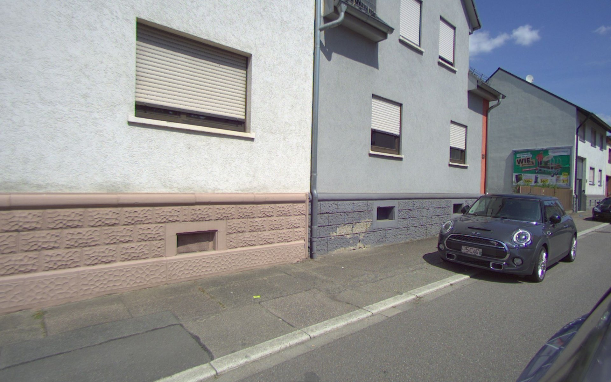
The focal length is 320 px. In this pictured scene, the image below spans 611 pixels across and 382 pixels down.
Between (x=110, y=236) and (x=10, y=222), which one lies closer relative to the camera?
(x=10, y=222)

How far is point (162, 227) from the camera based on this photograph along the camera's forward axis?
4.44 meters

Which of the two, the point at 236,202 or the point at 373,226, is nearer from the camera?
the point at 236,202

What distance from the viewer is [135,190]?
167 inches

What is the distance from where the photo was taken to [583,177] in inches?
980

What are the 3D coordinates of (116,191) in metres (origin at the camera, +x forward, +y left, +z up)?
(4.08, 2.39, -0.06)

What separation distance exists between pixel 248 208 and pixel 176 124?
5.51 feet

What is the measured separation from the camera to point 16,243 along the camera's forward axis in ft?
11.4

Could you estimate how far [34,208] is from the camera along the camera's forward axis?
357 cm

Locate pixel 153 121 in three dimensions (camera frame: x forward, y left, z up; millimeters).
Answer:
(4329, 2026, 874)

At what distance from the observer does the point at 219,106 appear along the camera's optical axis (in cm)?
513

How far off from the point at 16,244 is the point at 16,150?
1.00 m

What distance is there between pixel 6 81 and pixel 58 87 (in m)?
0.45

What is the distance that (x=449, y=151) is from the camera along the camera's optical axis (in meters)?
9.86

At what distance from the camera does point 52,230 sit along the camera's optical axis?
364cm

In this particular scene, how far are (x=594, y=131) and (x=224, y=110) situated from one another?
32049 mm

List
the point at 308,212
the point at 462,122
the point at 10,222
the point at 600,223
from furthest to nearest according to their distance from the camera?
1. the point at 600,223
2. the point at 462,122
3. the point at 308,212
4. the point at 10,222

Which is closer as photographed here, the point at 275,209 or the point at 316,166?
the point at 275,209

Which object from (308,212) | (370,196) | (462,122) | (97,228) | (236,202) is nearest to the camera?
(97,228)

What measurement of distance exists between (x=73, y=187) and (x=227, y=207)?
202cm

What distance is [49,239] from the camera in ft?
11.9

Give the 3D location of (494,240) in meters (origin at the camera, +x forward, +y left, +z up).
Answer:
(5.41, -3.31, -0.87)

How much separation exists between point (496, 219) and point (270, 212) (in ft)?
13.7
